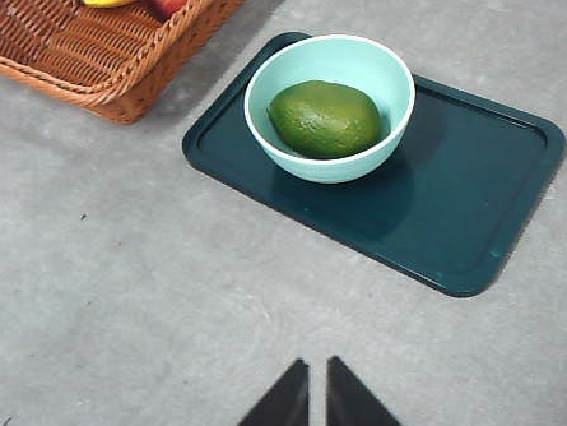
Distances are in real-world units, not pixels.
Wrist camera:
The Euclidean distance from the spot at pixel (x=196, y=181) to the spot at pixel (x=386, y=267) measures 16.8 cm.
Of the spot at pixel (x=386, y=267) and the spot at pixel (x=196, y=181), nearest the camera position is the spot at pixel (x=386, y=267).
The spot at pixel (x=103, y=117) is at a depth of 51.6 cm.
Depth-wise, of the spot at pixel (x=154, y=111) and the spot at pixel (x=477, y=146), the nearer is the spot at pixel (x=477, y=146).
